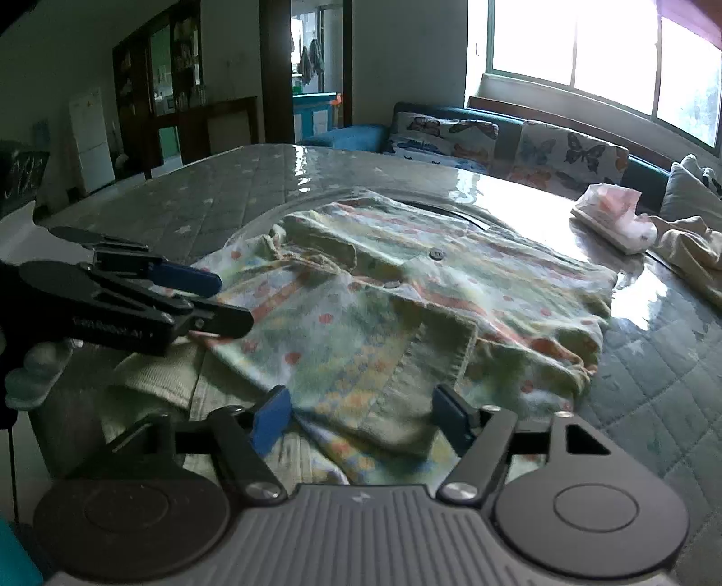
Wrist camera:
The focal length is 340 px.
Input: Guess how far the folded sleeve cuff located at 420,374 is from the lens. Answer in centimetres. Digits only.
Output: 17.8
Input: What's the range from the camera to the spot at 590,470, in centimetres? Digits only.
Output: 5.3
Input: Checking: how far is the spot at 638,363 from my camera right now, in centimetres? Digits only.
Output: 19.0
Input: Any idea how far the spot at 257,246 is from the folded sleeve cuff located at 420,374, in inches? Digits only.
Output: 7.6
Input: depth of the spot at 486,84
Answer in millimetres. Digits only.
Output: 1953
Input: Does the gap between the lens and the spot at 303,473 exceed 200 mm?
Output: no
